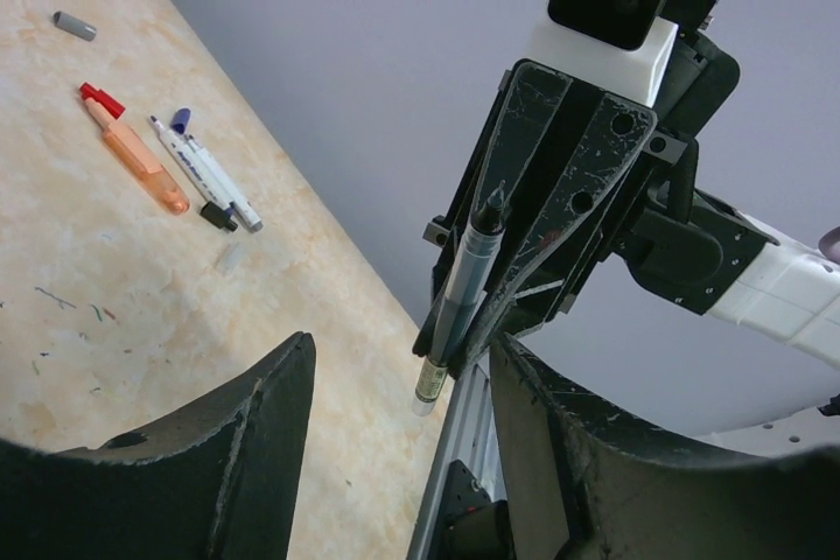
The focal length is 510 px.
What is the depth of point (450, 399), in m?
0.649
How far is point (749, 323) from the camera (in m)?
0.299
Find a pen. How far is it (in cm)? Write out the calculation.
Position in the image: (242, 209)
Endpoints: (192, 136), (258, 230)
Apparent size = sqrt((258 - 192)^2 + (230 - 136)^2) = 115 px
Actual size: about 11.0 cm
Distance from the camera = focal length * actual size / apparent size = 510 * 11.0 / 115 = 48.8 cm
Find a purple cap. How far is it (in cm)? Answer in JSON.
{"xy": [180, 119], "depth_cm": 48.0}
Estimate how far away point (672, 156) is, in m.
0.201
